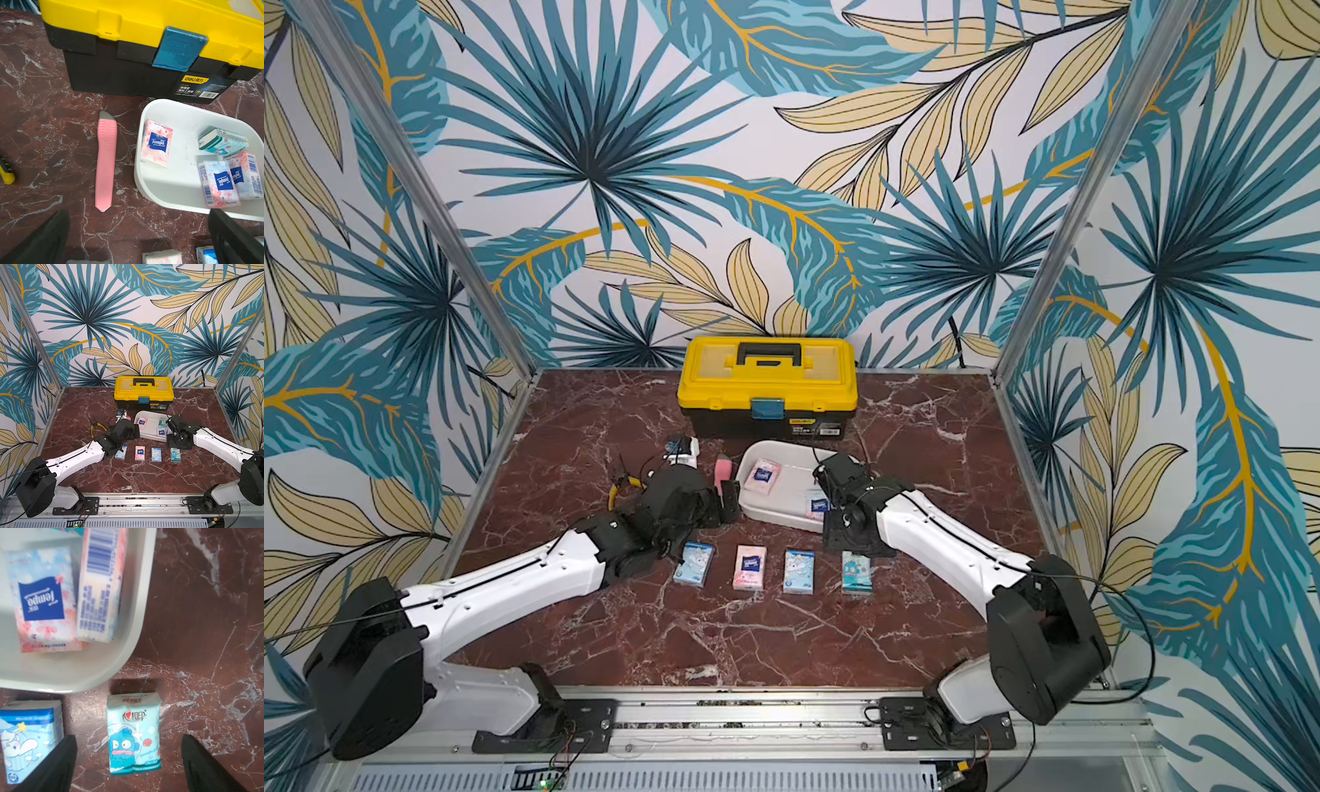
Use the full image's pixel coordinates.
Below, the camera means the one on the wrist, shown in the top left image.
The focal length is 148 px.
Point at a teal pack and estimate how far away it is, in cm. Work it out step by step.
Position in the image: (222, 142)
Edge pixels: (220, 155), (227, 130)
Apparent size = sqrt((227 - 220)**2 + (155 - 130)**2) = 26 px
Actual size ~ 5.3 cm
Distance from the camera = focal length * actual size / apparent size = 148 * 5.3 / 26 = 30.2 cm
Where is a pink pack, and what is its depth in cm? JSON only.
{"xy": [156, 142], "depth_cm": 25.9}
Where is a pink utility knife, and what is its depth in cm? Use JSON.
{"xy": [106, 160], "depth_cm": 24.4}
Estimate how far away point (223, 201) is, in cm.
24.8
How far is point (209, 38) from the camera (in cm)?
20.8
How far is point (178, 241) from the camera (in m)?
0.233
